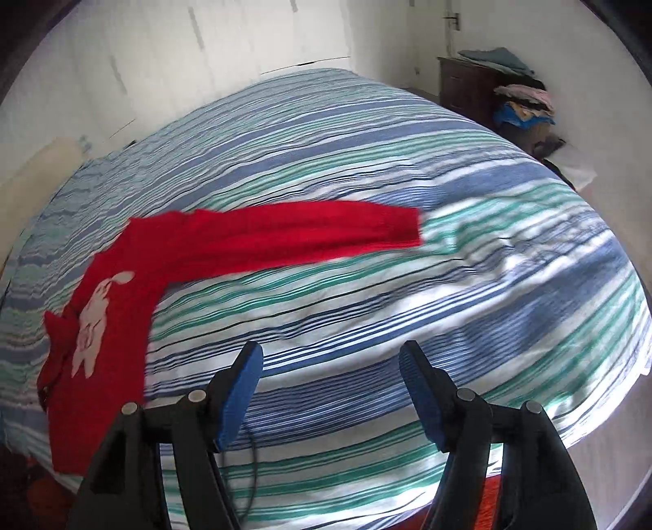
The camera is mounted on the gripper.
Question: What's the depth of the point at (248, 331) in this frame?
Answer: 21.8 centimeters

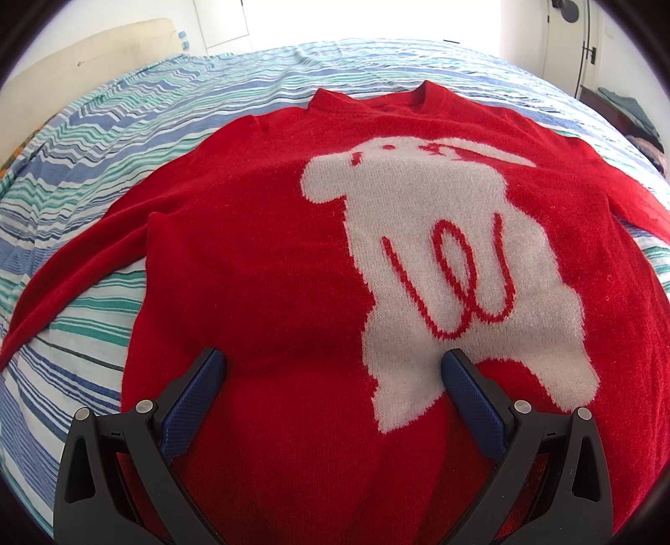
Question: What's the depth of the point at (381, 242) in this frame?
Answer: 11.7 centimeters

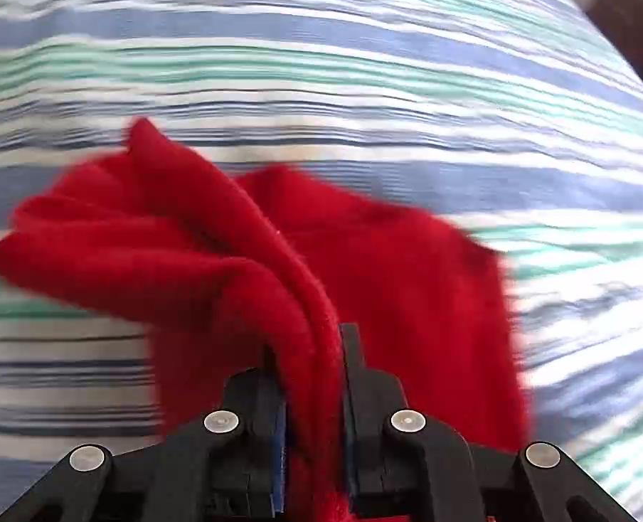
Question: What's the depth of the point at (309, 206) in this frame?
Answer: 29.8 centimeters

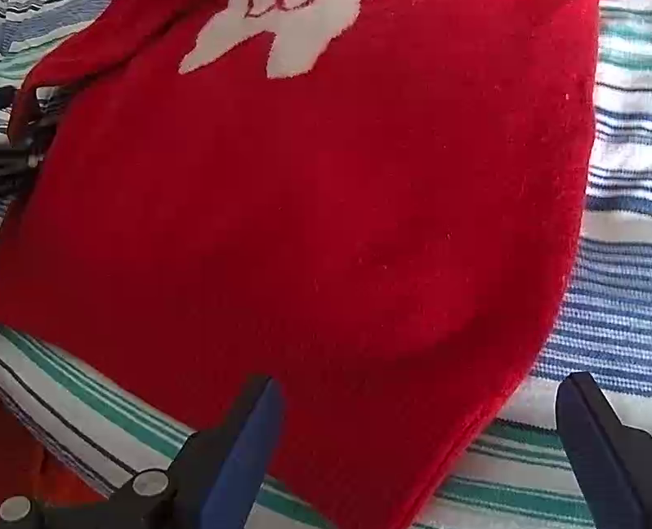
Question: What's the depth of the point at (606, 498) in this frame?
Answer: 7.5 centimeters

